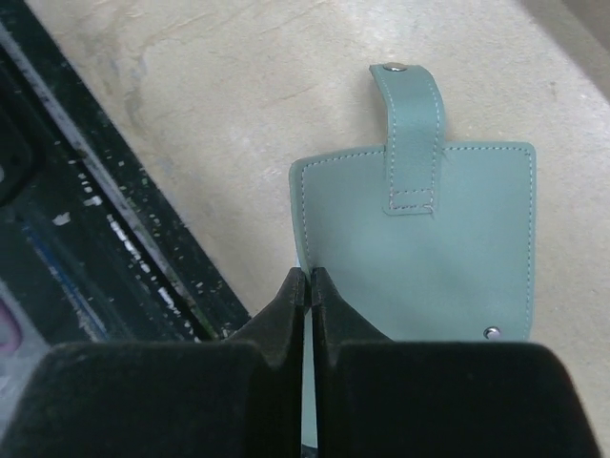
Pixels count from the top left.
- Length of the straight line joining the spot at pixel (380,58) and the spot at pixel (584,102), in inches? Reply in plain English.
- In the real scene, the spot at pixel (380,58) and the spot at pixel (584,102) are separated by 3.4 inches, point to point.
- Length of the straight line joining the spot at pixel (270,315) and the spot at pixel (17,174), in inches? Reply in plain English.
- In the real scene, the spot at pixel (270,315) and the spot at pixel (17,174) are separated by 9.1 inches, point to point.
- Length of the straight line joining the spot at pixel (3,216) and the spot at pixel (437,312), in inches? Reply in plain English.
- In the real scene, the spot at pixel (3,216) and the spot at pixel (437,312) are separated by 11.0 inches, point to point.
- From where the camera is, is the spot at pixel (584,102) the more distant one compared to the spot at pixel (99,185)? Yes or no?
- No
- Which of the spot at pixel (437,312) and the spot at pixel (270,315) is at the front, depth-wise? Reply in plain English.
- Measured from the camera, the closer of the spot at pixel (437,312) and the spot at pixel (270,315) is the spot at pixel (270,315).
- Estimate the camera's range to the spot at pixel (380,58). I need it in inches. Reply in plain English.
- The distance from the camera to the spot at pixel (380,58) is 6.6 inches.
